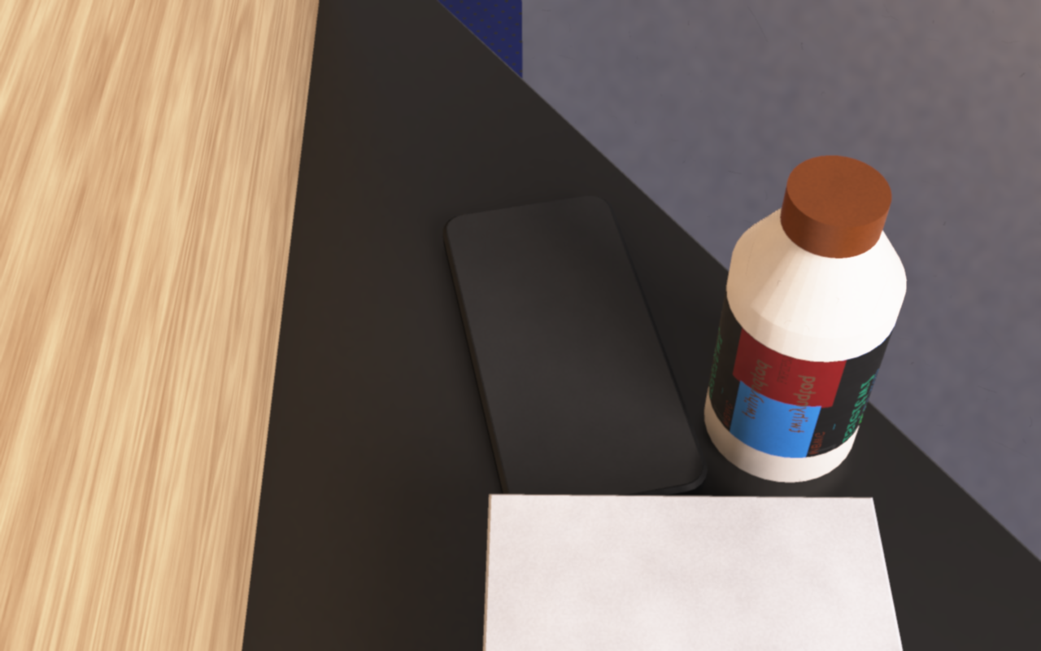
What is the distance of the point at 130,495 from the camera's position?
0.909 ft

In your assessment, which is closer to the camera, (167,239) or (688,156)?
(167,239)

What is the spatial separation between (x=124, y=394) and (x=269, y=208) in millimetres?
192

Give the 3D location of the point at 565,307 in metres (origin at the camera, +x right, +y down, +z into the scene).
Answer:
(0.017, -0.007, 0.465)

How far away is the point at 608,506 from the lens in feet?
1.207

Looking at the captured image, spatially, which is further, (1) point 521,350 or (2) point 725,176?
(2) point 725,176

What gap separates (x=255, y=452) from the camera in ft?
1.369

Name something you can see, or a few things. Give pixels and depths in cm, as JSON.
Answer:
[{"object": "bottle", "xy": [805, 324], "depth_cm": 36.3}]

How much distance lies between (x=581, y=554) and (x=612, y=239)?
0.166 metres

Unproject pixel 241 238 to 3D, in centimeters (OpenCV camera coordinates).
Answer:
(-9.3, -2.9, 40.7)

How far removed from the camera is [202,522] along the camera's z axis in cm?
34.1

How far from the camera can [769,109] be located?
2.897 ft

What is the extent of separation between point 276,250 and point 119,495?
8.31 inches

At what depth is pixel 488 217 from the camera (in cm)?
49.7

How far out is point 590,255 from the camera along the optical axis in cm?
48.3

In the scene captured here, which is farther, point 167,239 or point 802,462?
point 802,462

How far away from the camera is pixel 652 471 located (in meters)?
0.417

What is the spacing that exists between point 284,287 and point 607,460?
5.97 inches
